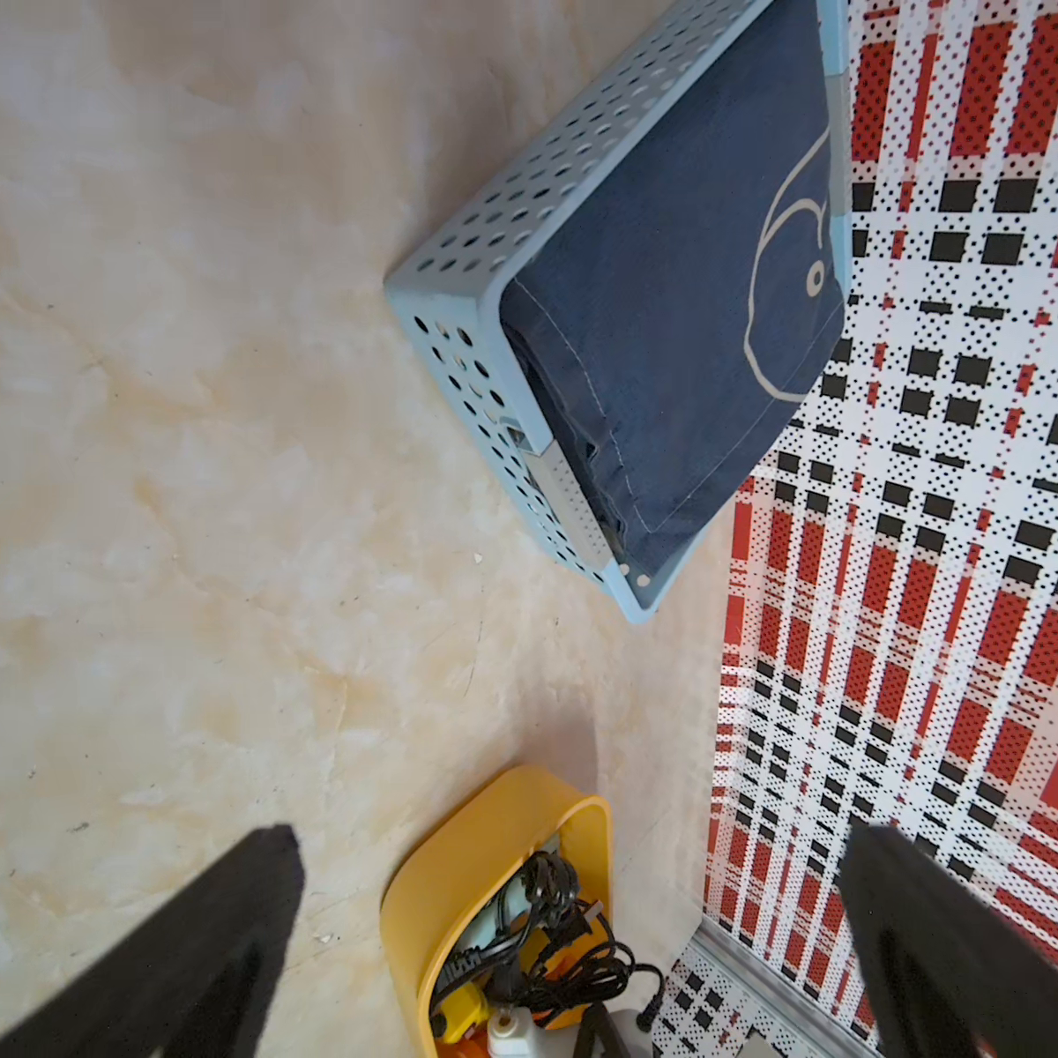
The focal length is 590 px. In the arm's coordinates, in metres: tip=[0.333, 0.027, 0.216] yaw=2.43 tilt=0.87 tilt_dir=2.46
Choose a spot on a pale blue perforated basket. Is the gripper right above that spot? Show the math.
Pale blue perforated basket: pixel (445, 288)
Going straight down, the gripper lands at: (140, 507)
Error right in the picture ≈ 0.099 m
Error up in the picture ≈ 0.064 m
Picture right, in the arm's axes = (cos(yaw), sin(yaw)) = (cos(2.43), sin(2.43)) = (-0.757, 0.653)
Picture up, in the arm's axes = (-sin(yaw), cos(yaw)) = (-0.653, -0.757)
Move = error right × picture right + error up × picture up = 0.099 × (-0.757, 0.653) + 0.064 × (-0.653, -0.757) = (-0.117, 0.016) m
Goal = tip + move = (0.333, 0.027) + (-0.117, 0.016) = (0.216, 0.043) m
Length of the move = √((-0.117)² + 0.016²) = 0.118 m
Lined up (within 0.02 m)? 0.118 ≥ 0.02, so no
